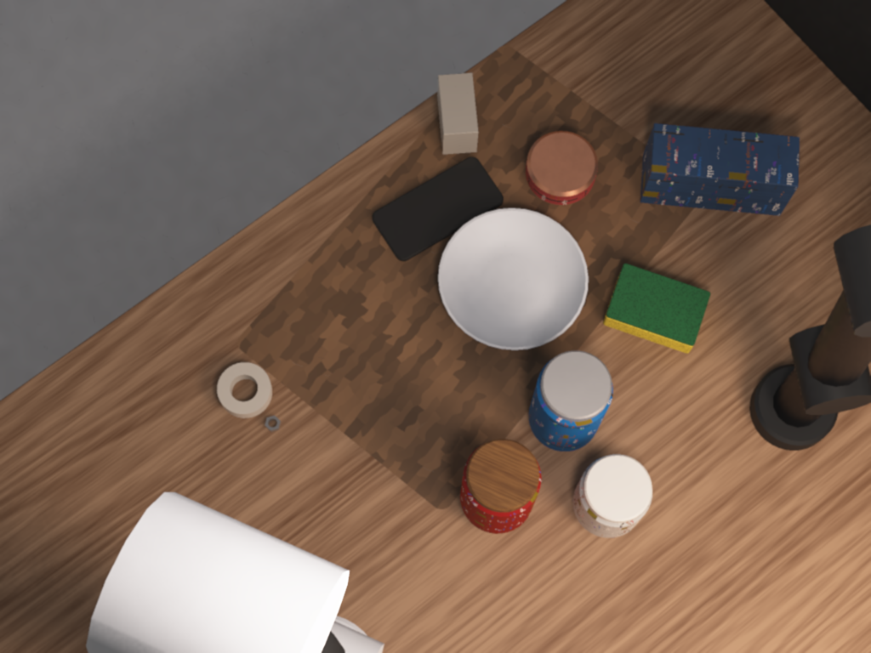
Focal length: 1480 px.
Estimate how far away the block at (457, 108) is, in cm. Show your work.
True size ≈ 9.3 cm
Opposite edges: (454, 74), (461, 152)
Size in the image = √((461 - 454)² + (152 - 74)²) = 78 px
Distance = focal length · true size / size in the image = 1480 · 9.3 / 78 = 176.5 cm
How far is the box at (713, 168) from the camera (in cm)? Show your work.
True size ≈ 18.0 cm
Opposite edges: (642, 162), (798, 177)
Size in the image = √((798 - 642)² + (177 - 162)²) = 157 px
Distance = focal length · true size / size in the image = 1480 · 18.0 / 157 = 169.7 cm
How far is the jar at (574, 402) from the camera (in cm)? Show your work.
True size ≈ 7.8 cm
Opposite edges: (535, 389), (605, 412)
Size in the image = √((605 - 535)² + (412 - 389)²) = 74 px
Distance = focal length · true size / size in the image = 1480 · 7.8 / 74 = 156.0 cm
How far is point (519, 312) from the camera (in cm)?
173.6
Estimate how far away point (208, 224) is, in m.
2.76
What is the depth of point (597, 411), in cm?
155.0
